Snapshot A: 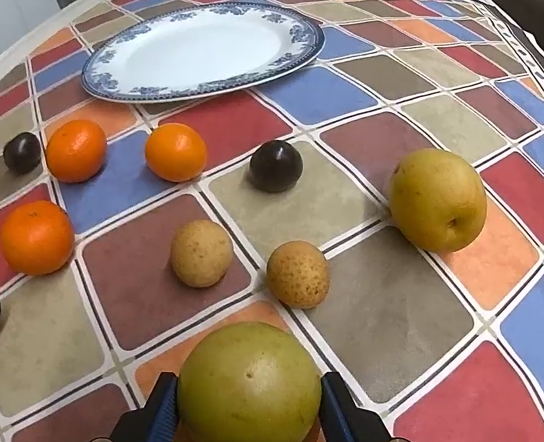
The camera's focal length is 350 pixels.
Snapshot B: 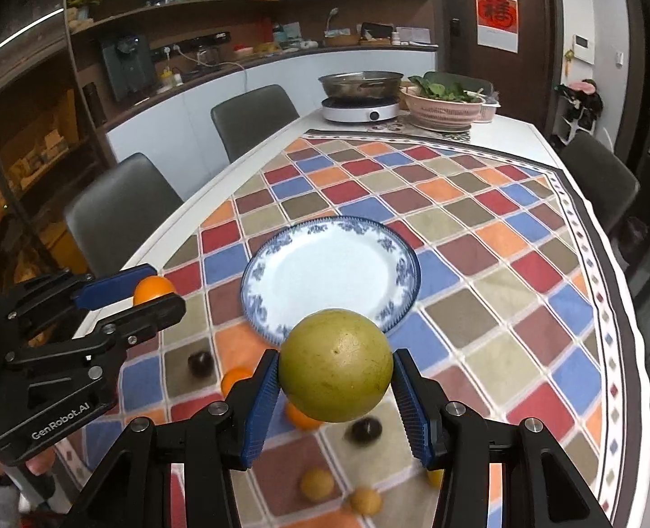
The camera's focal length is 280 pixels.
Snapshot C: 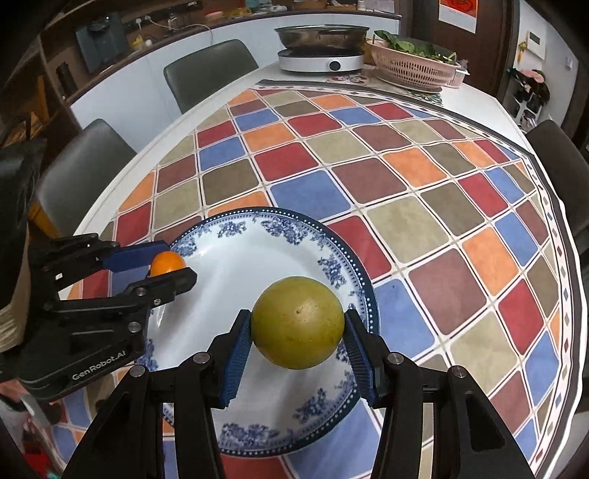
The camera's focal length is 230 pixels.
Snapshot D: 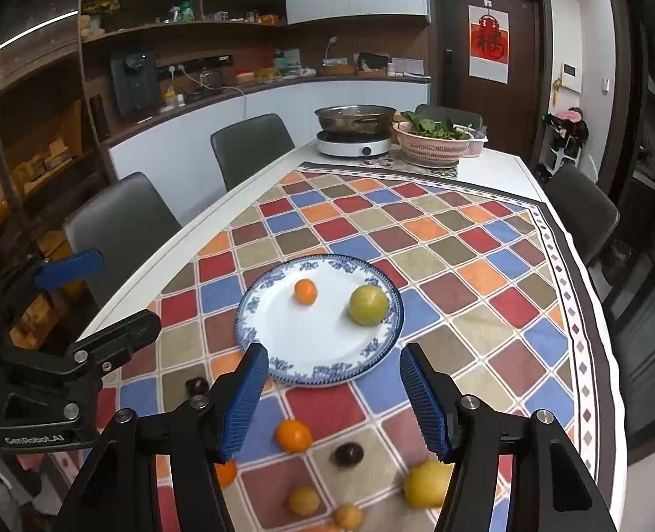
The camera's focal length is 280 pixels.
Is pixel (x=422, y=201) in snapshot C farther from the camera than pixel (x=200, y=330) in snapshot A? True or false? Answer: true
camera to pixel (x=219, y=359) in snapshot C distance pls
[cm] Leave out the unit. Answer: 7.2
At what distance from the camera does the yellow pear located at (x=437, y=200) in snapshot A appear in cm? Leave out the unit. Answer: 13.7
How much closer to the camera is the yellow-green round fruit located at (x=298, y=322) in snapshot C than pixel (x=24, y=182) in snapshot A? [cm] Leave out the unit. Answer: 11.1
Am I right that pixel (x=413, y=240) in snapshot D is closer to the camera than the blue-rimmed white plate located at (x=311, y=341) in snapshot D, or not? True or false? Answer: false
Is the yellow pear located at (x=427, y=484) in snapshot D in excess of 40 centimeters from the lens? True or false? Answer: false
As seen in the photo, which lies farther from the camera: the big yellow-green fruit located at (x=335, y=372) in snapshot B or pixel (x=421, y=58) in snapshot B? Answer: pixel (x=421, y=58) in snapshot B
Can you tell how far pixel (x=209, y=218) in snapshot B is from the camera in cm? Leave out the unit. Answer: 48.7
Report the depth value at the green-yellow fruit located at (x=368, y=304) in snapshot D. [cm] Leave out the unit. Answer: 31.7
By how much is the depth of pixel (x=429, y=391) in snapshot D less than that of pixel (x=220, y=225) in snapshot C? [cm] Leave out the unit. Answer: 13.1
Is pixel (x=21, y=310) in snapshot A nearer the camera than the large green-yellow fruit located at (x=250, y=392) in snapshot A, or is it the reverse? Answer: large green-yellow fruit located at (x=250, y=392) in snapshot A
